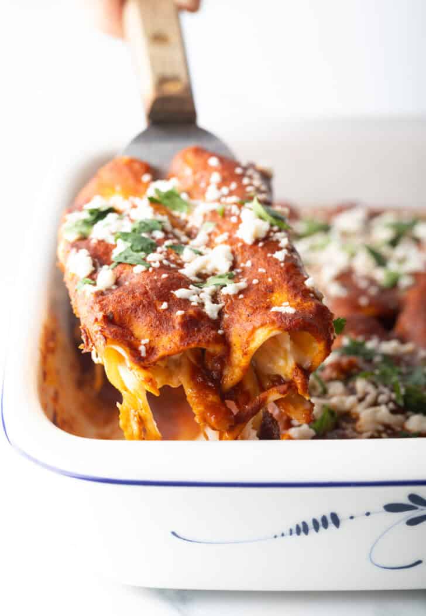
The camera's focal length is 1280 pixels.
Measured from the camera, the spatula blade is 74.2 centimetres away.
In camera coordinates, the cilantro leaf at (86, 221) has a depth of 65.6 centimetres.
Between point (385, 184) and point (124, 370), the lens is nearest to point (124, 370).
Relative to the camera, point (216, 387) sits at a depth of 59.0 centimetres.
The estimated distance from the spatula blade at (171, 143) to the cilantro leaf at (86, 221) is 10.8 centimetres.
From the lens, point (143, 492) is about 56.8 centimetres away.
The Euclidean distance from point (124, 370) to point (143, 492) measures 5.6 centimetres.
